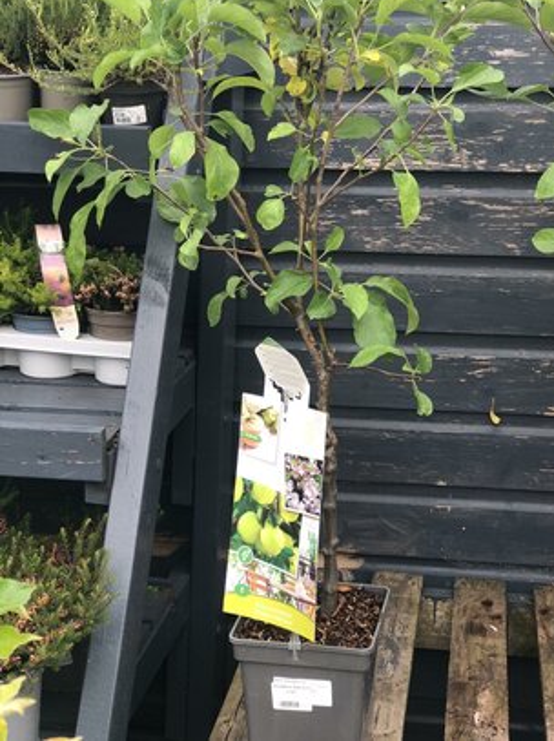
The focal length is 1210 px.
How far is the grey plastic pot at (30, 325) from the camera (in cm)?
234.6
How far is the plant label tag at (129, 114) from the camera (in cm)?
223.6
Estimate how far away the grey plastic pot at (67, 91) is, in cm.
221.9
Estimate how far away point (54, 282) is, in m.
2.316
